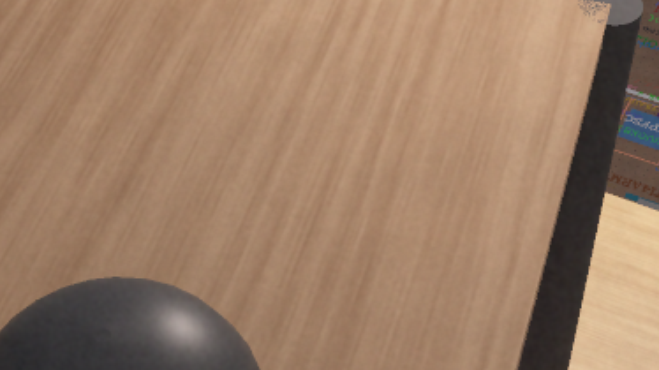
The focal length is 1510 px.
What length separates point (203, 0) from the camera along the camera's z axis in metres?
0.475

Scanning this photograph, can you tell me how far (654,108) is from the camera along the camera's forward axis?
78.32 inches

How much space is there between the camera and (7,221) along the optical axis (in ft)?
1.347

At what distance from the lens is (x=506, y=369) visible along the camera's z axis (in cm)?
37.7
